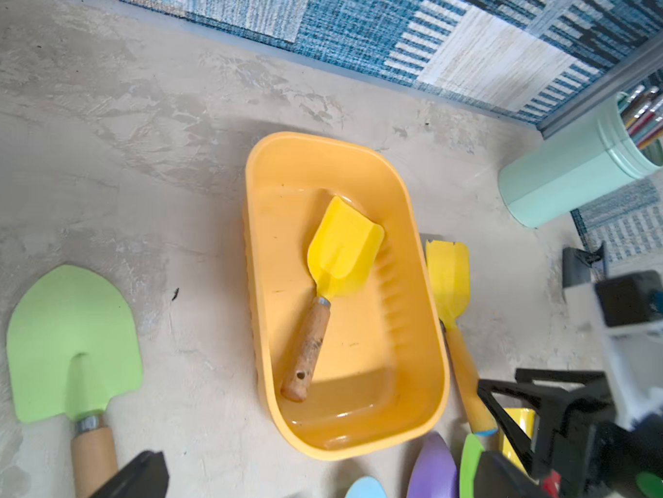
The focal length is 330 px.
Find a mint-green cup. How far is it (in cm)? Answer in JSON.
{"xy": [591, 158], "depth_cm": 41.2}
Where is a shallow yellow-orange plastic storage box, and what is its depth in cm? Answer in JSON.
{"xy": [377, 393], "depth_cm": 31.6}
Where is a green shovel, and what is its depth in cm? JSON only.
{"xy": [71, 344], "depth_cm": 22.3}
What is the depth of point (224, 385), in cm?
26.3
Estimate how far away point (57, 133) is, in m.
0.261
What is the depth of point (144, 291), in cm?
25.6
